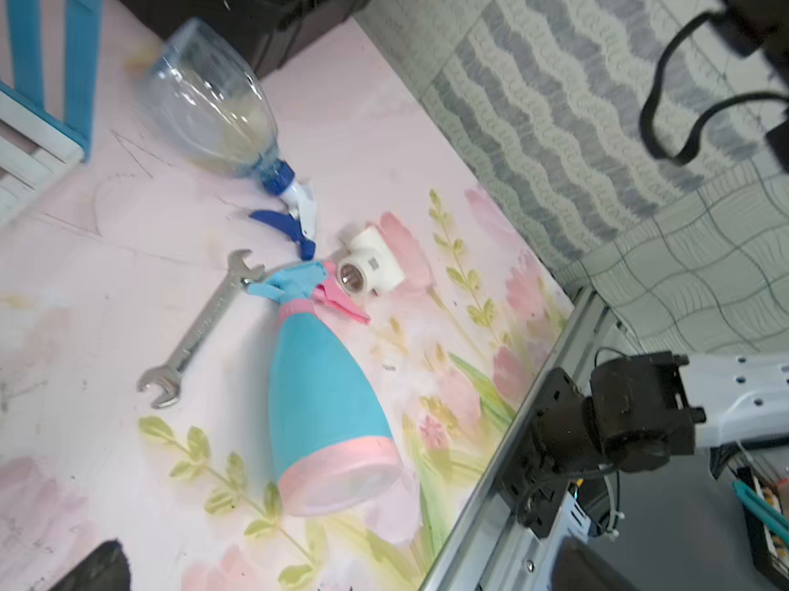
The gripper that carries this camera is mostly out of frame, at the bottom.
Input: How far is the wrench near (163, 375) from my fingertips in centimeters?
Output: ~25.4 cm
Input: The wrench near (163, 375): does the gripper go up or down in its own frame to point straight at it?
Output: down
